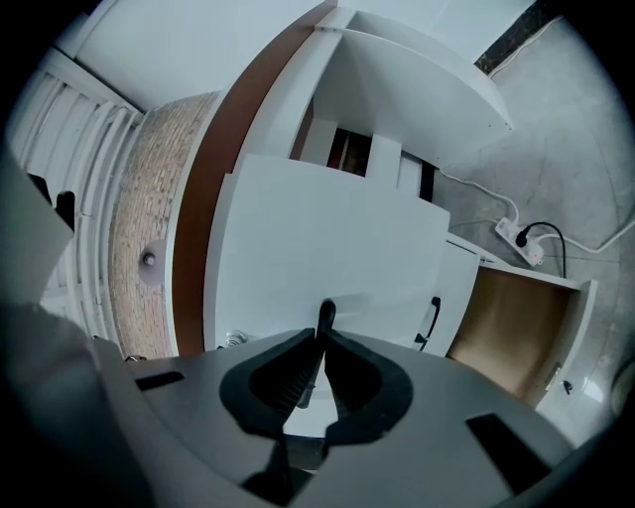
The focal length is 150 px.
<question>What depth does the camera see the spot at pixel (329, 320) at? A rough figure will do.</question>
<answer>It's about 10 cm away.</answer>
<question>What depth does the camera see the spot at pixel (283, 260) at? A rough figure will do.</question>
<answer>It's about 11 cm away.</answer>
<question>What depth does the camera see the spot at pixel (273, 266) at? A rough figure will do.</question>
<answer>It's about 11 cm away.</answer>
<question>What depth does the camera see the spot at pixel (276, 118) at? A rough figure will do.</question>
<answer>It's about 19 cm away.</answer>
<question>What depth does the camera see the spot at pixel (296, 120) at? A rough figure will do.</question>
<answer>It's about 19 cm away.</answer>
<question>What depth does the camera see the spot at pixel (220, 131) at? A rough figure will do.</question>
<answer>It's about 13 cm away.</answer>
